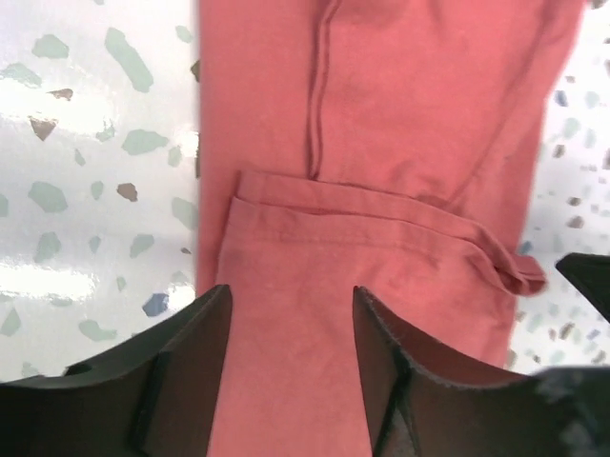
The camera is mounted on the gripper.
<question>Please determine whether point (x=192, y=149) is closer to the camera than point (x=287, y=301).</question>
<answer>Yes.</answer>
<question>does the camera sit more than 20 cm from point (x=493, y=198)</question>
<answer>Yes.</answer>
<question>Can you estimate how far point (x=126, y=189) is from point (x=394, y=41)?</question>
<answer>19 cm.</answer>
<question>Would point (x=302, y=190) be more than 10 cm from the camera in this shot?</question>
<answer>Yes.</answer>
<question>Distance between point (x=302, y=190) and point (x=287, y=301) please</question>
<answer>7 cm.</answer>
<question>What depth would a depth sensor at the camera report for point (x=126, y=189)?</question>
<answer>19 cm.</answer>
